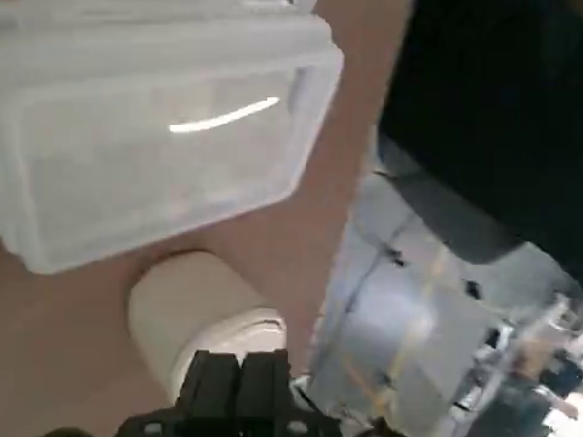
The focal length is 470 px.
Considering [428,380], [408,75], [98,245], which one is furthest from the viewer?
[428,380]

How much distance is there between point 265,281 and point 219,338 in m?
0.24

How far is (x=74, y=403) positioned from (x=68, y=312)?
146 millimetres

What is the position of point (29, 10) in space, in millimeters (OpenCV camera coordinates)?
(-127, -101, 222)

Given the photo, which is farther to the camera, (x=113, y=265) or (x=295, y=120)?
(x=113, y=265)

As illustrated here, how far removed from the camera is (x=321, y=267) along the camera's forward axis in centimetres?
73.7

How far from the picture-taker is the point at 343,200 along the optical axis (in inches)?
26.76

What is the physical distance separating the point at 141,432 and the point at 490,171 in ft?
2.71

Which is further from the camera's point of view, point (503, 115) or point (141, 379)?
point (503, 115)

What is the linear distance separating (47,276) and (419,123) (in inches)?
27.84

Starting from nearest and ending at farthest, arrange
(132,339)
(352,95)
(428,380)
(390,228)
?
(132,339), (352,95), (390,228), (428,380)

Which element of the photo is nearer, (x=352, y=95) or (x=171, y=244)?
(x=171, y=244)

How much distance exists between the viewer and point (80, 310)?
0.48 m

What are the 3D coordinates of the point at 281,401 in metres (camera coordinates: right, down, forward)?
(-0.003, 0.045, 0.115)

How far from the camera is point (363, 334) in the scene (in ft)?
9.67

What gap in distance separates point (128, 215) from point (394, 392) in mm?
3674

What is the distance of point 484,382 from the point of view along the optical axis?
3568 mm

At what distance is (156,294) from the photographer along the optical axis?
47.9 cm

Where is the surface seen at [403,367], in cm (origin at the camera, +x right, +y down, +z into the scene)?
(83.4, 111.1, 351.1)

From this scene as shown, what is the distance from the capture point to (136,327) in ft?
1.63

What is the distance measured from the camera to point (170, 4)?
0.26 m

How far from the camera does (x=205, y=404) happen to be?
112mm

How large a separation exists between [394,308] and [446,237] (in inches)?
83.66
